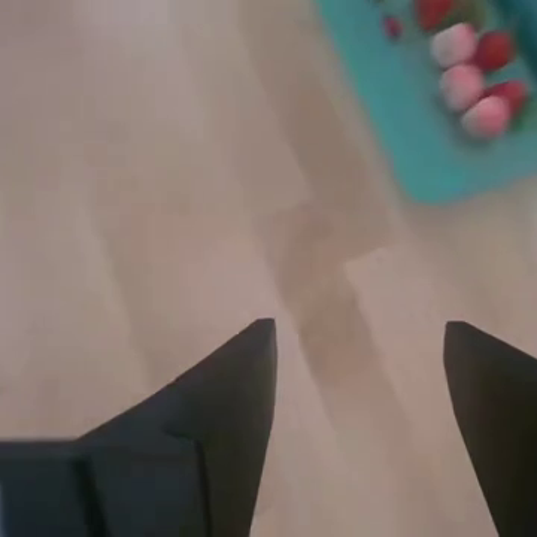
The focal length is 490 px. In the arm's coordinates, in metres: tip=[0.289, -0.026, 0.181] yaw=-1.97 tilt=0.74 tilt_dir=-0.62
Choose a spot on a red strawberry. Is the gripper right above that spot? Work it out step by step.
Red strawberry: at (495, 52)
Where the gripper would land: (274, 411)
Offset right in the image ~ 0.167 m
Offset up in the image ~ 0.283 m
Image right, in the arm's axes = (cos(yaw), sin(yaw)) = (cos(-1.97), sin(-1.97)) = (-0.389, -0.921)
Image up, in the arm's axes = (-sin(yaw), cos(yaw)) = (0.921, -0.389)
Move = offset right * image right + offset up * image up = 0.167 * (-0.389, -0.921) + 0.283 * (0.921, -0.389) = (0.196, -0.264) m
Goal = tip + move = (0.289, -0.026) + (0.196, -0.264) = (0.485, -0.290) m
Distance to move = sqrt(0.196**2 + (-0.264)**2) = 0.329 m
Lined up (within 0.02 m)? 0.329 >= 0.02, so no
